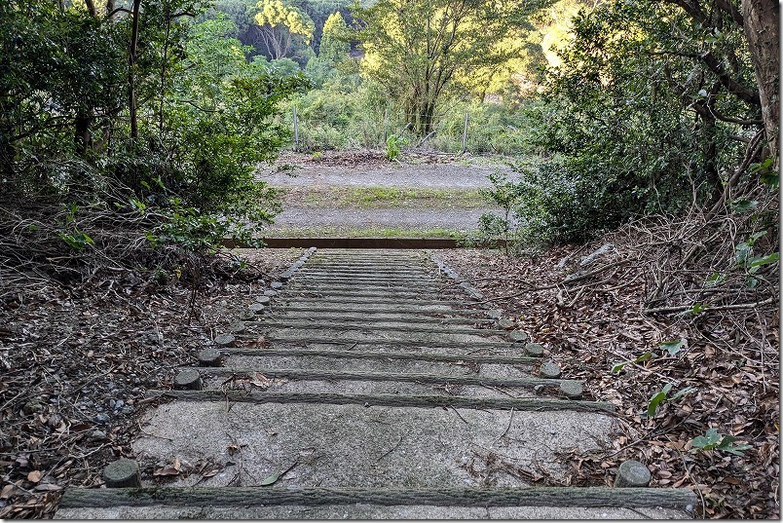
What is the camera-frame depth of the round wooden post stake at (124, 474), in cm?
167.9
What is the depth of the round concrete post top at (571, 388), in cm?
249.2
